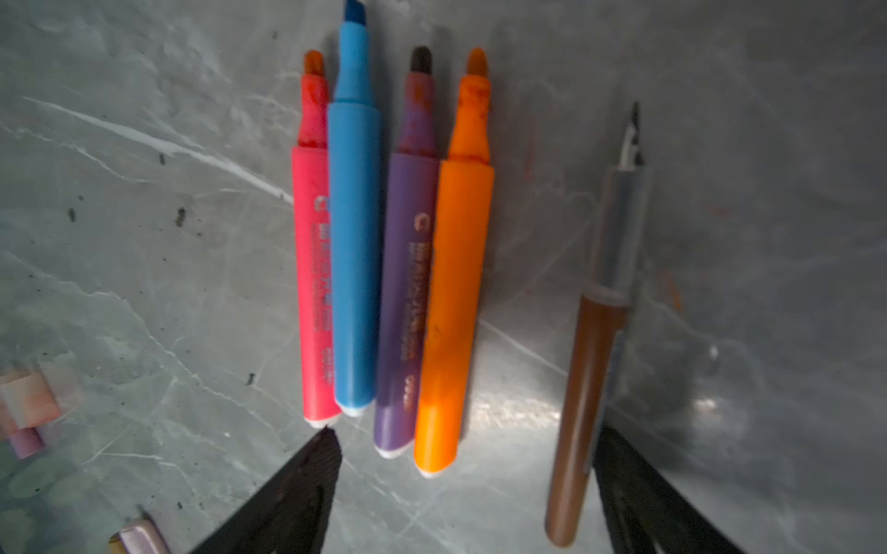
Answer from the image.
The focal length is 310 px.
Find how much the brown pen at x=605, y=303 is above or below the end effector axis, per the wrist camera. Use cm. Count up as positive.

4.4

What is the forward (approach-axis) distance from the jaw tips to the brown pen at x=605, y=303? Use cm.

0.6

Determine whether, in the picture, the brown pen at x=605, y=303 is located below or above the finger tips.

above

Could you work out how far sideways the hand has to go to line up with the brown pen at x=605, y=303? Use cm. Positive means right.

3.7

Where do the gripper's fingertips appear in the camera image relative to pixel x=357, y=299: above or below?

below

